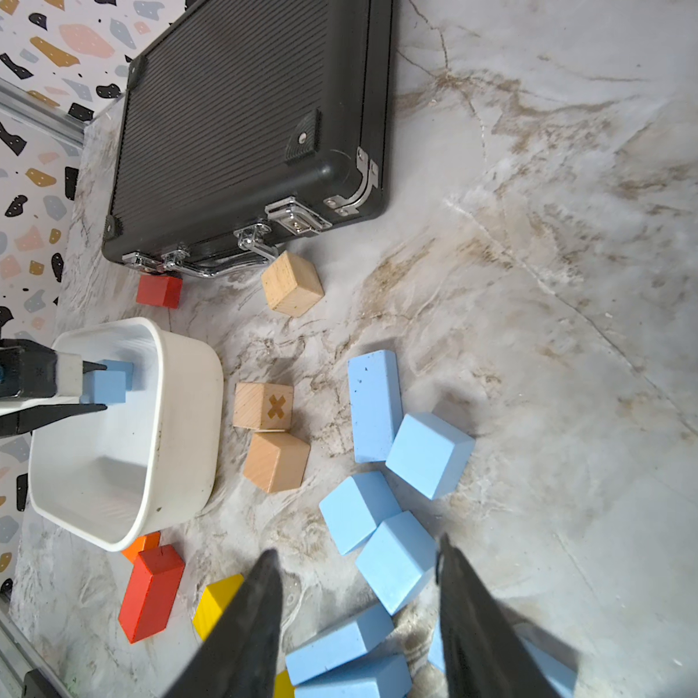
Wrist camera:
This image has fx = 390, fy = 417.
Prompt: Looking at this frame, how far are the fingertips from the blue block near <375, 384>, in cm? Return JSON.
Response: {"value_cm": 14.5}

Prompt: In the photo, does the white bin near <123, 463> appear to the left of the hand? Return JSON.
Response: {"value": true}

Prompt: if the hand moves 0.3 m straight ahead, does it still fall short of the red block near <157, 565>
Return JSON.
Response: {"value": false}

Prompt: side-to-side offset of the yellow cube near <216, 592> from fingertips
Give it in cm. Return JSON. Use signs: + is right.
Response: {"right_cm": -10.3}

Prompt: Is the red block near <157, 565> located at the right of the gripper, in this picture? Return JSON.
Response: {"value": false}

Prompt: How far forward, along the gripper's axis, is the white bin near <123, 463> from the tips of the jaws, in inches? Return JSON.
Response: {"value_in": 10.1}

